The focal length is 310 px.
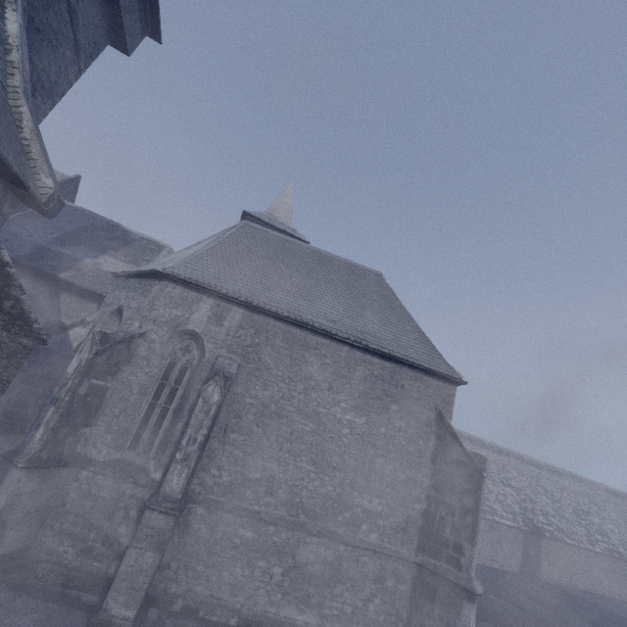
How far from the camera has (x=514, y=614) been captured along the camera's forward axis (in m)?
14.3

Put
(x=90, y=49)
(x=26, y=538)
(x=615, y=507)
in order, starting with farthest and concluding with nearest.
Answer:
(x=615, y=507), (x=90, y=49), (x=26, y=538)

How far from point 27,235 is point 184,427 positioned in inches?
474

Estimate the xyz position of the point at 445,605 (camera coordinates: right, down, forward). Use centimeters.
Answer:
(326, 724, 776)

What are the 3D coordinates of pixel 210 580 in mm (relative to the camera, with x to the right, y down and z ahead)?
(-2478, 6400, 7516)

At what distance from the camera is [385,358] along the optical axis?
32.9 ft

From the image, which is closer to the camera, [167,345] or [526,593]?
[167,345]

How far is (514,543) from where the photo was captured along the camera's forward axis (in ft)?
74.4

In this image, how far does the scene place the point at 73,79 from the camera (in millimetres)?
8789

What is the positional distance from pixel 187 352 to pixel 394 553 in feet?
26.3

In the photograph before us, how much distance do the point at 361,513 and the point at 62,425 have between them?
786 cm

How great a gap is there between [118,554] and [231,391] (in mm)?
4399

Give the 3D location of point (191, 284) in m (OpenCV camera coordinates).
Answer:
(-3.68, -0.87, 9.47)

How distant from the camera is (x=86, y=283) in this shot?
1277 centimetres

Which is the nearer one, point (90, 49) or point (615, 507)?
point (90, 49)

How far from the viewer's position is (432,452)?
949cm

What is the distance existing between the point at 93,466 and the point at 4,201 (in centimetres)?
621

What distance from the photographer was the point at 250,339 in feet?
31.1

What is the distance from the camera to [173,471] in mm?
7117

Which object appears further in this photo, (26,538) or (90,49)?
(90,49)

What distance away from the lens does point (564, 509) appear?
27.9 m

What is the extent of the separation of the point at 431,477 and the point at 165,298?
9.53 m

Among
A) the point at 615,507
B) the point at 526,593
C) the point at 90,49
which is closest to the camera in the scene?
the point at 90,49
